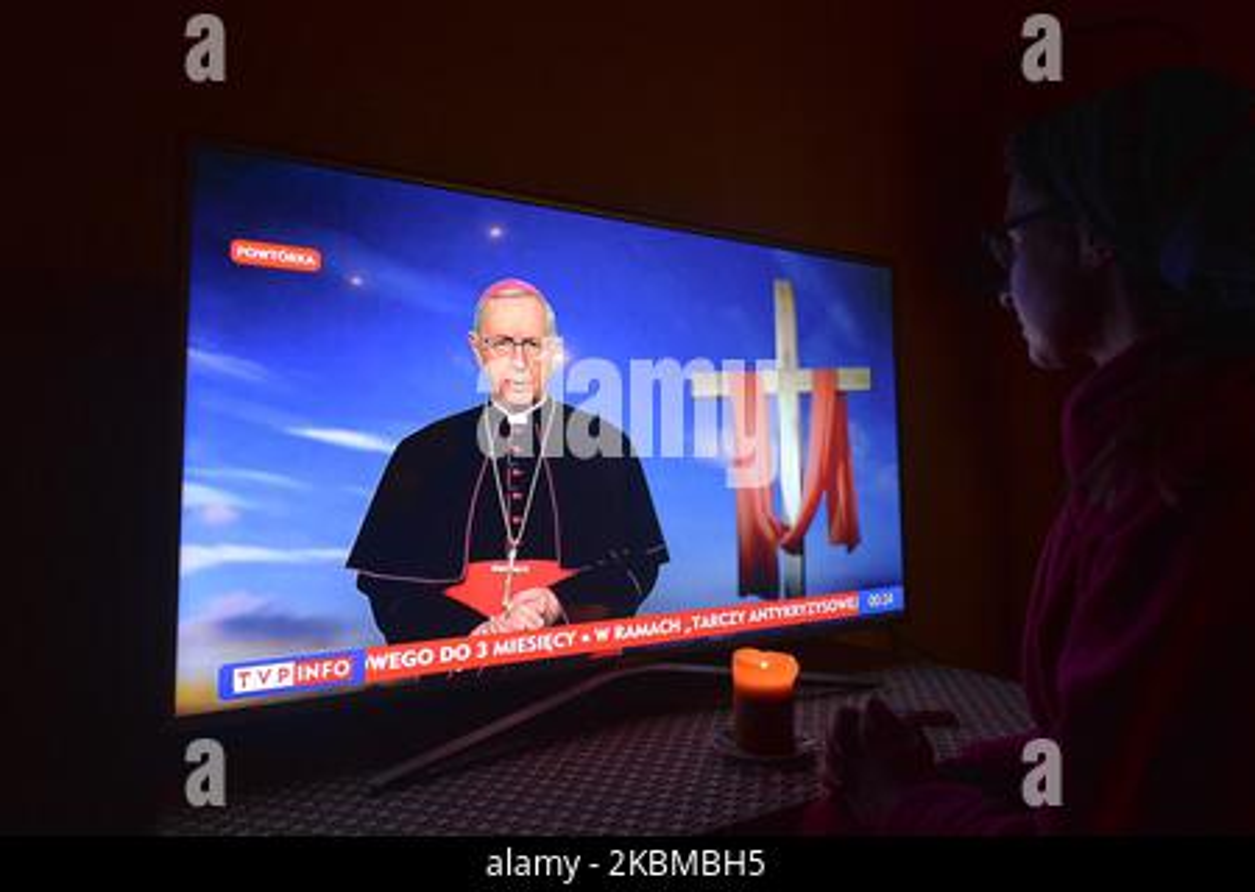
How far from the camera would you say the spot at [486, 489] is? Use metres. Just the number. 1.30
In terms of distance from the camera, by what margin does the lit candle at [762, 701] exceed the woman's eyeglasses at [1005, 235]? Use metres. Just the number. 0.19
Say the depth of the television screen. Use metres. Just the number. 1.32
